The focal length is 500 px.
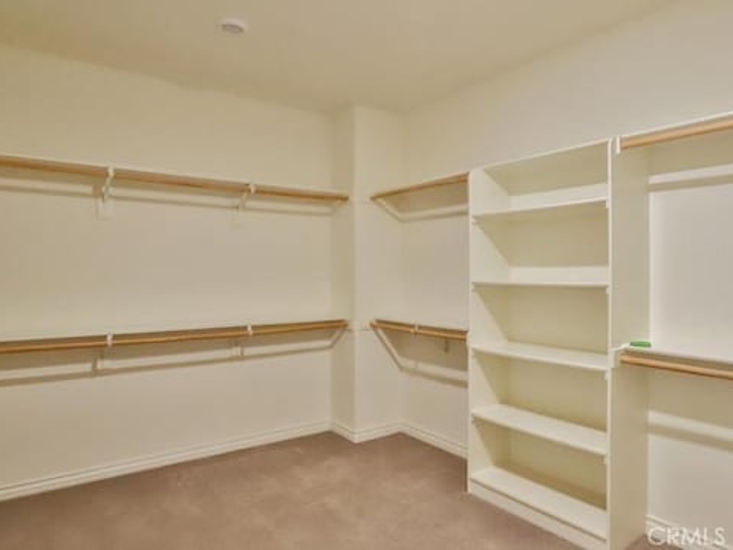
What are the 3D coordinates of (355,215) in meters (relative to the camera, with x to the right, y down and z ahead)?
(-0.07, -0.45, 3.81)

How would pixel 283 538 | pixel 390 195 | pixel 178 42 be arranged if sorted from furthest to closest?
pixel 390 195, pixel 178 42, pixel 283 538

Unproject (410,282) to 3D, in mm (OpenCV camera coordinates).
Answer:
(356, 60, 3916)

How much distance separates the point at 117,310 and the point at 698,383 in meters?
3.30

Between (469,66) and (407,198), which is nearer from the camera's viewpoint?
(469,66)

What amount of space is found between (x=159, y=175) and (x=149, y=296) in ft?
2.63

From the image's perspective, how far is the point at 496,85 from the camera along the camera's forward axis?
10.4ft

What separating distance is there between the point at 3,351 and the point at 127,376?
2.30 ft

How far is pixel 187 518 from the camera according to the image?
2676 millimetres

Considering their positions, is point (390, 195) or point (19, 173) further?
point (390, 195)

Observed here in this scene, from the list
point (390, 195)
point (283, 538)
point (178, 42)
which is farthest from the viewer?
point (390, 195)

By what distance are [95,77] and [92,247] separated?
1.04 meters

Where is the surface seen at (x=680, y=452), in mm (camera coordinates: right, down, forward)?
(1456, 824, 2204)

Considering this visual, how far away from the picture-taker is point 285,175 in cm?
391

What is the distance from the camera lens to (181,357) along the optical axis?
3.49 meters

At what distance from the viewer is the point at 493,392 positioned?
2976 millimetres

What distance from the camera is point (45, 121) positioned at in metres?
3.12

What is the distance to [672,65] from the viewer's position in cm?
223

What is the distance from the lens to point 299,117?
13.0 ft

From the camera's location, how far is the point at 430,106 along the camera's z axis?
3.72 meters

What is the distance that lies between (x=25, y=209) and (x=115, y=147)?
618 mm

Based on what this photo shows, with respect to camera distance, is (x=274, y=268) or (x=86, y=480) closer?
(x=86, y=480)

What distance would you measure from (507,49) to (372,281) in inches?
73.8
